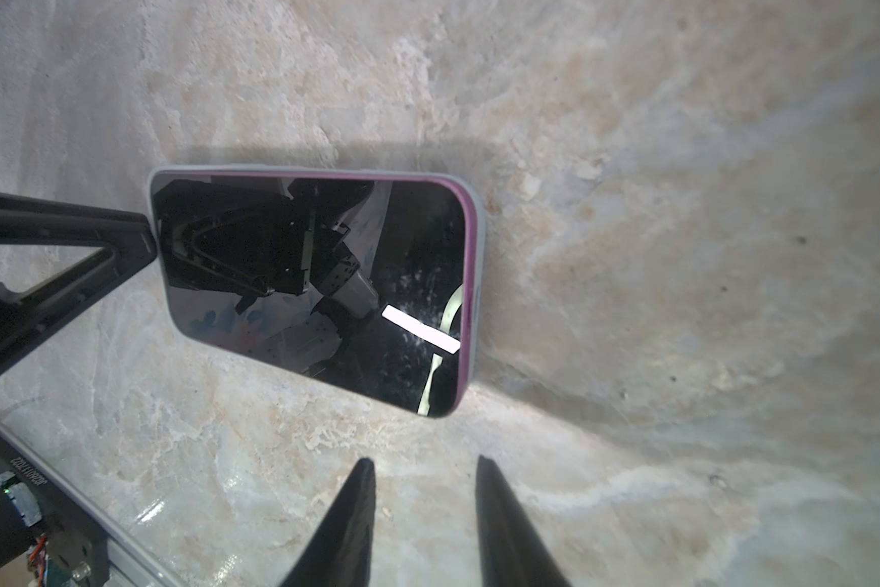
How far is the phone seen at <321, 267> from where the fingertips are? 2.6in
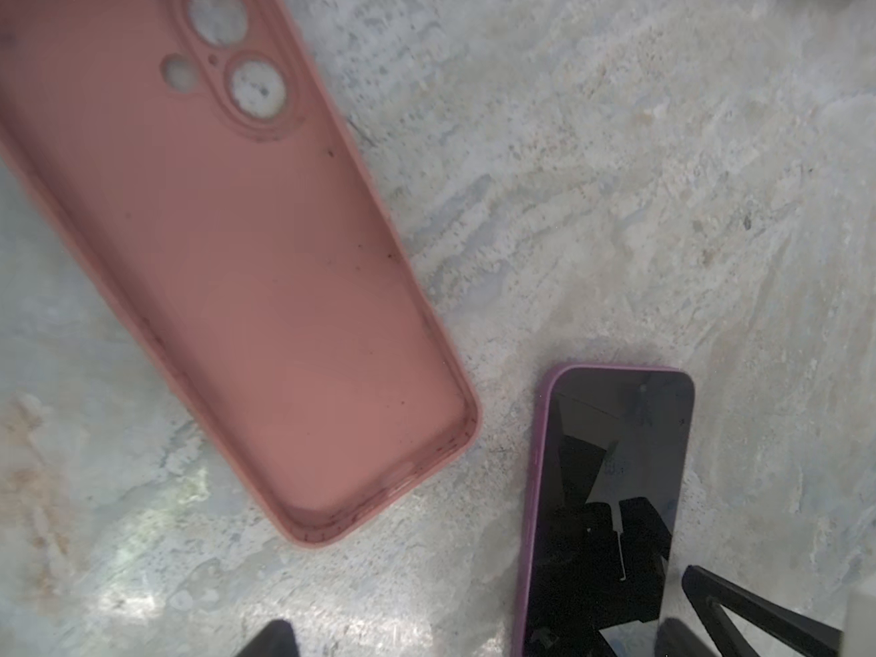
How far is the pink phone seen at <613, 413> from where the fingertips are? 4.2in
